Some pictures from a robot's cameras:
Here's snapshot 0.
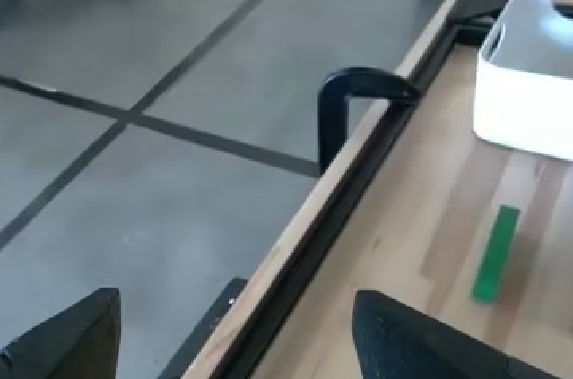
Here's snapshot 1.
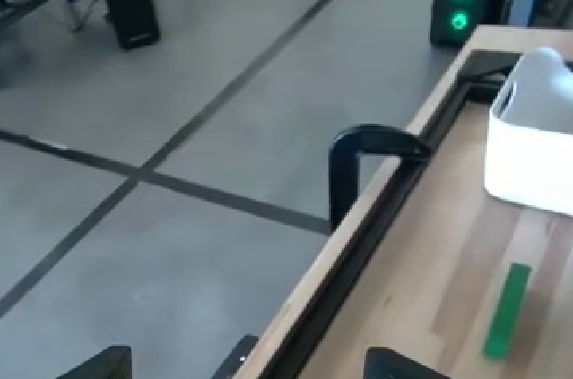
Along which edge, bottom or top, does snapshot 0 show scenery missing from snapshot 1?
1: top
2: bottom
2
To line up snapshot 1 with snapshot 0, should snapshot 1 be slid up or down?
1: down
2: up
2
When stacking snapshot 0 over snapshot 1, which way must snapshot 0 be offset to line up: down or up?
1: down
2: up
1
